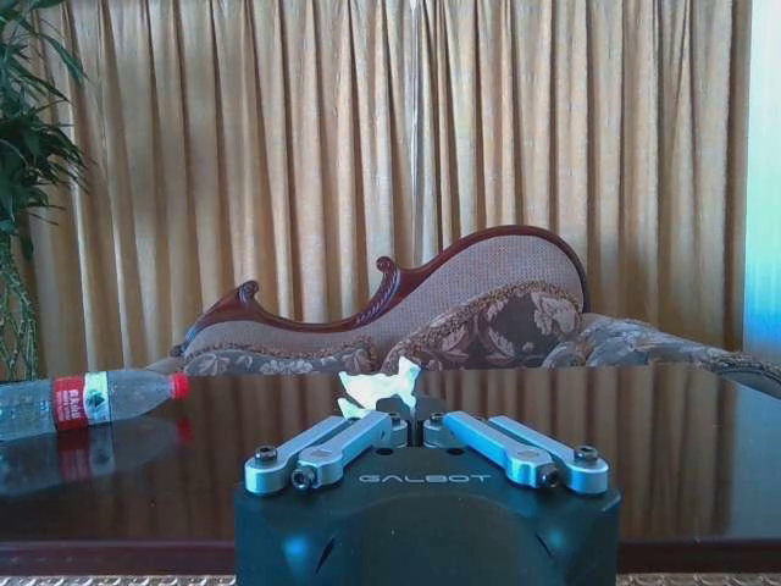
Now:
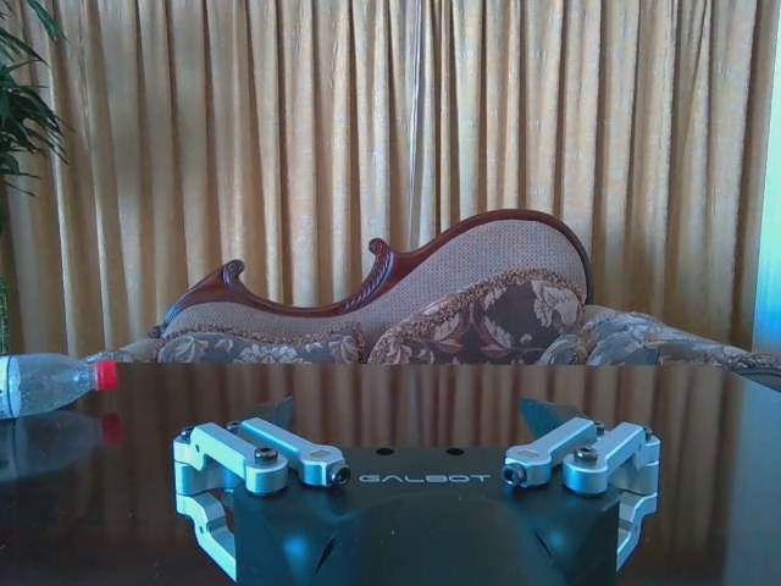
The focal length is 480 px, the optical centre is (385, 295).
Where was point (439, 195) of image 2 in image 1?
[441, 213]
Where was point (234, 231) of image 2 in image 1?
[246, 252]
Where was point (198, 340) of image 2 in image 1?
[220, 357]
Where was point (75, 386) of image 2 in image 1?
[154, 395]
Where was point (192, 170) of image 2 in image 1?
[204, 195]
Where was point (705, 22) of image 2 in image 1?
[685, 44]
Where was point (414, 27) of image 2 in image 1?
[412, 56]
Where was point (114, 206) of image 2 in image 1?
[130, 232]
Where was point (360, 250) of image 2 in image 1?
[367, 268]
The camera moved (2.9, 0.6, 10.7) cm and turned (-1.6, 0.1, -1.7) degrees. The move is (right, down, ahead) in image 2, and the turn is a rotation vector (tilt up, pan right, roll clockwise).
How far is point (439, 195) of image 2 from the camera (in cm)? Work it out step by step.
Match in image 1: (441, 213)
Lens distortion: small
Corrected for the turn = (441, 213) rotated by (1.6, -0.1, 1.7) degrees = (443, 201)
Disparity in y = 201 - 195 = 6 px, too small to triangulate
Estimated depth ≈ 230.5 cm
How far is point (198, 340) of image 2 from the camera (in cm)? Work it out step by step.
Match in image 1: (220, 357)
Lens distortion: small
Corrected for the turn = (220, 357) rotated by (1.6, -0.1, 1.7) degrees = (218, 339)
Disparity in x = 218 - 198 = 20 px
Pixels from centre = 218 - 385 = -167 px
Depth = (focal length · move right - pixels from centre · move ahead) / disparity = (480 · 2.9 - (-167) · 10.7) / 20 = (1392 - (-1786.9)) / 20 = 3178.9 / 20 = 158.9 cm
